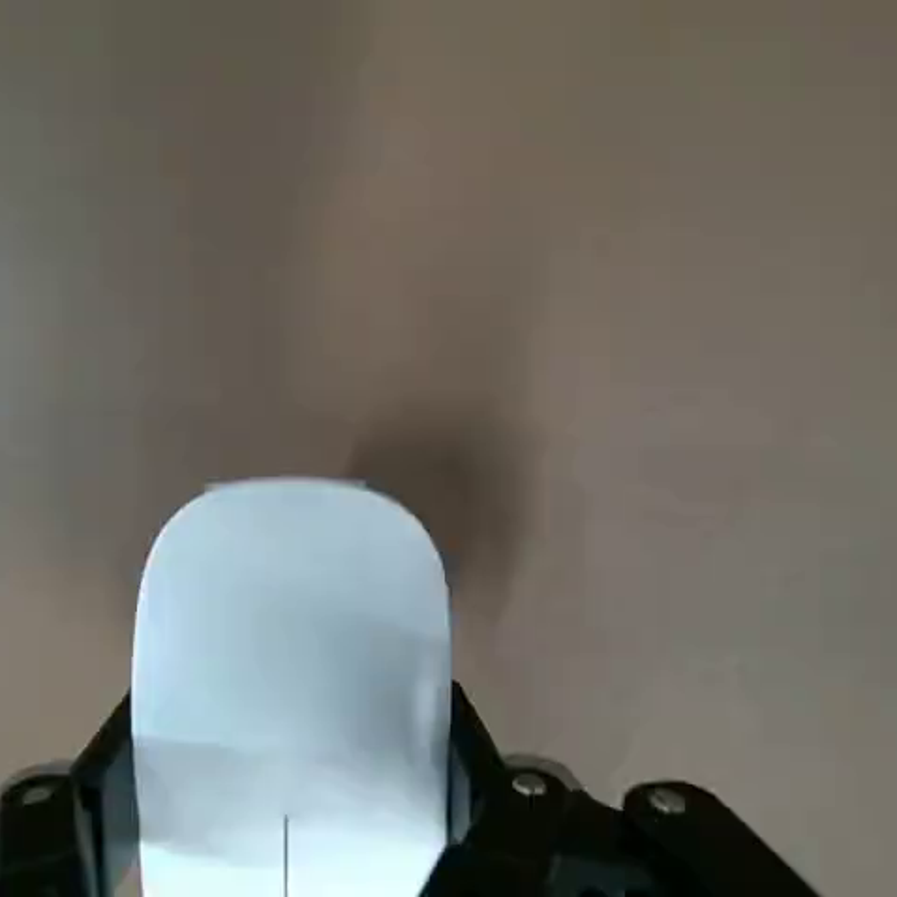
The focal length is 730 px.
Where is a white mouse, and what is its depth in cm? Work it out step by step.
Location: (291, 667)
Edges: (132, 687), (449, 687)
Size in the image = 449 - 132 = 317 px
Real size ≈ 5.6 cm
Depth = focal length × real size / size in the image = 730 × 5.6 / 317 = 12.9 cm
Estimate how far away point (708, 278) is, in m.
0.152
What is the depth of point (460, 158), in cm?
15.3
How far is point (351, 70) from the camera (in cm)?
15.2
